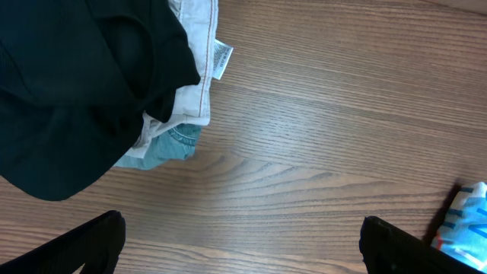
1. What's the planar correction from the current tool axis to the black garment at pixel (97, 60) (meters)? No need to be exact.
left: 0.10 m and up: 0.05 m
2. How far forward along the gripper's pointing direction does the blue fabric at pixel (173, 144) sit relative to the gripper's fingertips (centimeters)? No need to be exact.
roughly 16 cm
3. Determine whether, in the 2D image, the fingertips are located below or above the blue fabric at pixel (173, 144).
below
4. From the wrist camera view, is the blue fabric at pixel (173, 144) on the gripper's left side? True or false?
true
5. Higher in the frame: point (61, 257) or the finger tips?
the finger tips
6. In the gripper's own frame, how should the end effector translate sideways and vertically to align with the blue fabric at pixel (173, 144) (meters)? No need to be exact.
left: 0.07 m and down: 0.05 m
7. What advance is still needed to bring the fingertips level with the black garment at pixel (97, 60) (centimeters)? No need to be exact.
roughly 10 cm
